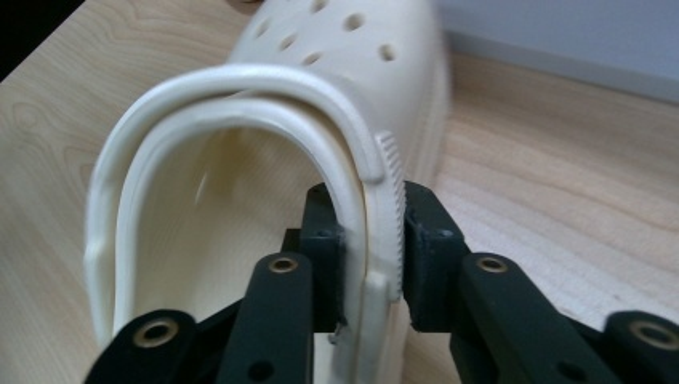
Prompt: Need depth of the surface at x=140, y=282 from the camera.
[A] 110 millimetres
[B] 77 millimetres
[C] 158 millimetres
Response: [A] 110 millimetres

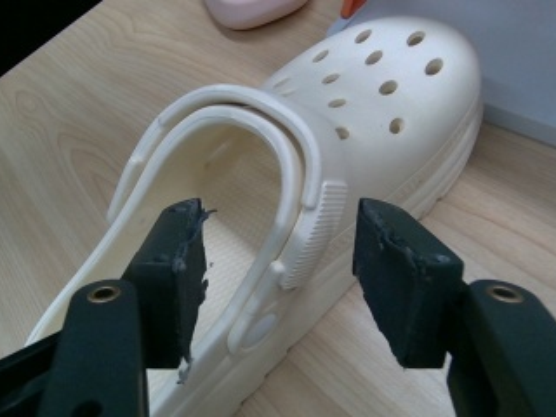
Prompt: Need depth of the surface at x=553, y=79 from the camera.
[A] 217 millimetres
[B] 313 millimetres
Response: [A] 217 millimetres

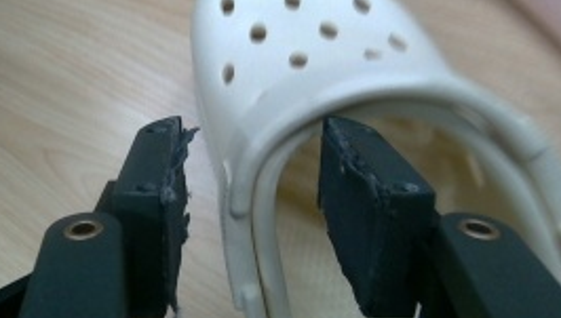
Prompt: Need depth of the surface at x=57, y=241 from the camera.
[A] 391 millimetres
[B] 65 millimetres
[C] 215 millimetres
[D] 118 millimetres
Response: [B] 65 millimetres

